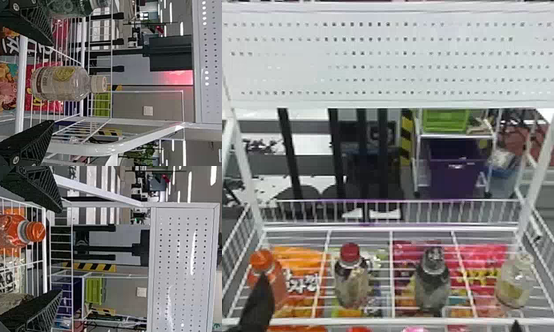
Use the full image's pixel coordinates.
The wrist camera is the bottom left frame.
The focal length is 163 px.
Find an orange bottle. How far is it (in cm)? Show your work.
Position in the image: (12, 231)
Opposite edges: (17, 215), (17, 247)
Size in pixels = 247 − 215 = 32 px
True size ≈ 6.0 cm
Distance from the camera = focal length × true size / size in pixels = 163 × 6.0 / 32 = 30.6 cm
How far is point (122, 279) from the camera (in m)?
2.22
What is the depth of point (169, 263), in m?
0.47
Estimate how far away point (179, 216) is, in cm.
45.5
